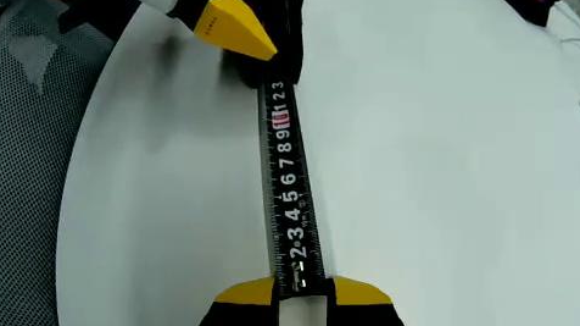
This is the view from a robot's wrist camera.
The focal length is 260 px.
I'm curious how wide the tape measure is. Answer in centimeters. Number only.
Answer: 2
Depth estimate for the tape measure, please. Answer in centimeters. Number only.
Answer: 12
